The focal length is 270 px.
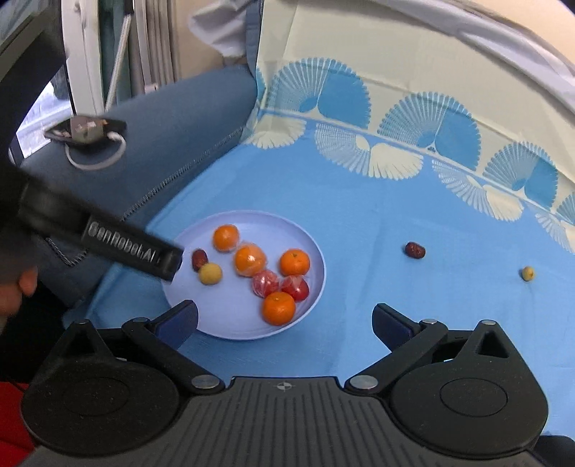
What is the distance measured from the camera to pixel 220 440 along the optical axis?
0.039 meters

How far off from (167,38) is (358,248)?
1.035m

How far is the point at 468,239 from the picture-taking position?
405 millimetres

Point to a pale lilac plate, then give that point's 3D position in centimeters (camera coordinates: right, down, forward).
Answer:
[223, 323], at (-7.0, 9.2, 28.5)

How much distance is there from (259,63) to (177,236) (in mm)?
542

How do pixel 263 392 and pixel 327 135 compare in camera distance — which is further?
pixel 327 135

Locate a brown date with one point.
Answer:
[198,259]

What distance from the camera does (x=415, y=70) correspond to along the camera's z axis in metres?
0.489

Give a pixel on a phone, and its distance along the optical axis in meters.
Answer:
(86, 131), 0.280 meters

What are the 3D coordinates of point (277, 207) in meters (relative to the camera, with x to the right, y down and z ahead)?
(-0.013, -0.057, 0.446)

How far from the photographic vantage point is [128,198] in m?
0.339

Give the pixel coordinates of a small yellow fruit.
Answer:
(210, 274)

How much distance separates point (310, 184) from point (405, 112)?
12.71 inches

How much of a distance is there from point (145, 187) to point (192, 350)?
0.839ft

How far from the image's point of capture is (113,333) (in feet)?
0.257

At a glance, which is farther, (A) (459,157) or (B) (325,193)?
(A) (459,157)

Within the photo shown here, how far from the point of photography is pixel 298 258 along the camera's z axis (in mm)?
326

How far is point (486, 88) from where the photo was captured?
437mm

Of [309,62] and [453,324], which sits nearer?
[453,324]

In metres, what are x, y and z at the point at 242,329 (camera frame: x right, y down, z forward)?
(-0.047, 0.096, 0.280)

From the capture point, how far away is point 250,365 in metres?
0.253

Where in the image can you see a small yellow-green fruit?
(527,273)
